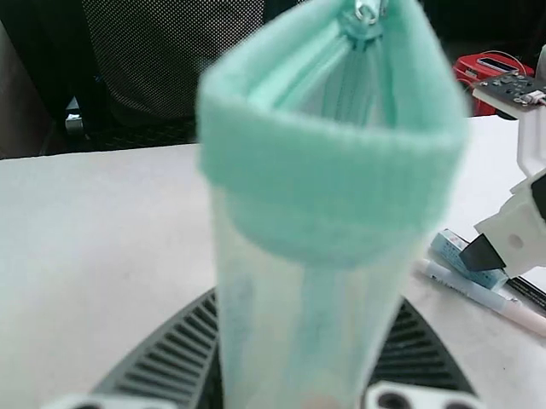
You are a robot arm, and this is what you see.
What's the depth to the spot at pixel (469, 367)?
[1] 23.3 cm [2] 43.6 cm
1
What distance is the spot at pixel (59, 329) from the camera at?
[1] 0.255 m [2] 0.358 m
1
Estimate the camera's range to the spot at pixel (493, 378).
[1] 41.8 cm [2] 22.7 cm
2
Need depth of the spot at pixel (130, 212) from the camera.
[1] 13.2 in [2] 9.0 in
1
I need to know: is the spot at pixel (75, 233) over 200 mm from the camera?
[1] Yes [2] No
1
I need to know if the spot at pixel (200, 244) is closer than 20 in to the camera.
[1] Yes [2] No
1
